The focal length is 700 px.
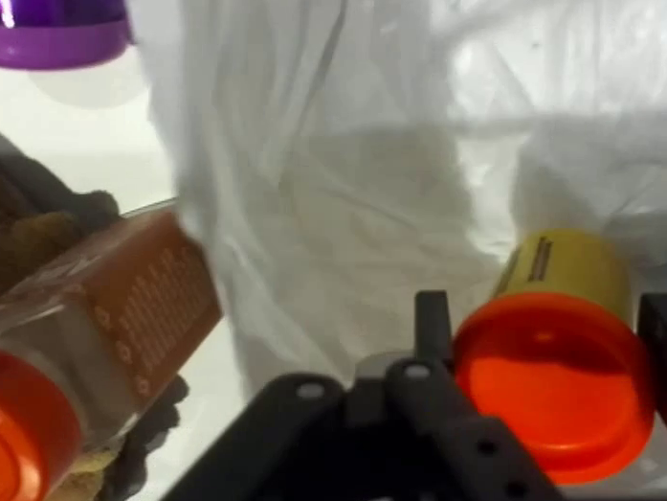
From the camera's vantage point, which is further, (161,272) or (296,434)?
(161,272)

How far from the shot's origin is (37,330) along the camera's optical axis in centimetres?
18.9

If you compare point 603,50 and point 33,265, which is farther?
point 33,265

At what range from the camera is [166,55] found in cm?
21.5

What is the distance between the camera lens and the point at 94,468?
0.261 metres

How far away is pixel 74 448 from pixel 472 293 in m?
0.121

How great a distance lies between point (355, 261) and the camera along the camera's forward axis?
0.231 metres

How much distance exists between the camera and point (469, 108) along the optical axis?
0.671 ft

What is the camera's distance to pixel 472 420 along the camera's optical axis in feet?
0.335

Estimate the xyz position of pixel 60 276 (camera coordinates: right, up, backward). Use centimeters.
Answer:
(-7.6, -0.7, -21.0)

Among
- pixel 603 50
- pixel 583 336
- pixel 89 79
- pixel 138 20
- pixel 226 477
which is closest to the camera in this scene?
pixel 226 477

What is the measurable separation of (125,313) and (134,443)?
135 millimetres

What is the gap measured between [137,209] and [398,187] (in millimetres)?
104

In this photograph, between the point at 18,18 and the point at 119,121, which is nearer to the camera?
the point at 18,18

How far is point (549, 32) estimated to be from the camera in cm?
19.0

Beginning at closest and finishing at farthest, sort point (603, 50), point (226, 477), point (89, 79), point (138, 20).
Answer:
point (226, 477) → point (603, 50) → point (138, 20) → point (89, 79)

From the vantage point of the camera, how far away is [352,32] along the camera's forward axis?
205mm

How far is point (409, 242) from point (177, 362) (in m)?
0.081

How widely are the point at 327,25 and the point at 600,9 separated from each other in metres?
0.077

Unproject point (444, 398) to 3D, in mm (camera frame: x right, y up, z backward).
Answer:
(19, -25, -116)

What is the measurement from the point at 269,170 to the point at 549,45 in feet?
0.307

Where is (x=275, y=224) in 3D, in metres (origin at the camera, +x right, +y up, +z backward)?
(-0.018, 0.008, -0.233)

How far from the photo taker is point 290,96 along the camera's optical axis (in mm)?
216
